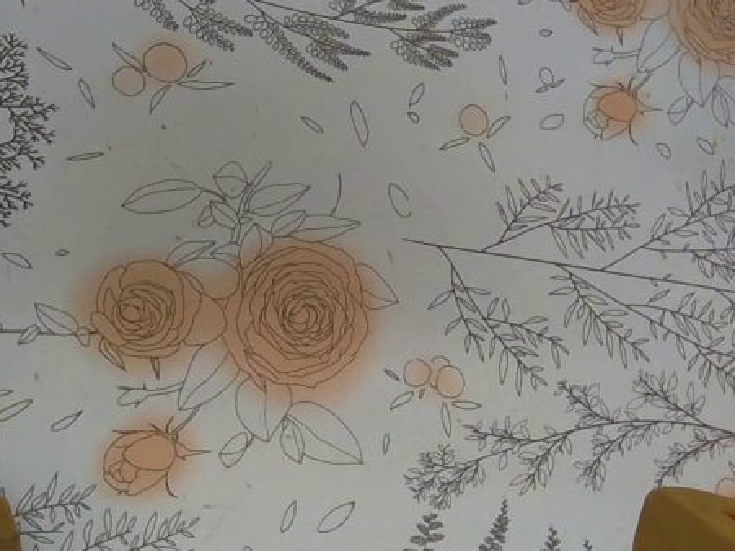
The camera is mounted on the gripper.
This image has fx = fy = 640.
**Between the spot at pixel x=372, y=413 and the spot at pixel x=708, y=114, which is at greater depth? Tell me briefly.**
The spot at pixel x=708, y=114 is further.

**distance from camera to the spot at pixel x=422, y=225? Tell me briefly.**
It's about 7.4in away.

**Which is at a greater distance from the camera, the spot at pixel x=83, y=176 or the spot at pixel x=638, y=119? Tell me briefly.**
That would be the spot at pixel x=638, y=119.

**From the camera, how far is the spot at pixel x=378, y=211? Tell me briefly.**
I'd say 7.3in.

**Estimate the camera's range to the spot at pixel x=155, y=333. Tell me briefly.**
Approximately 6.6in.

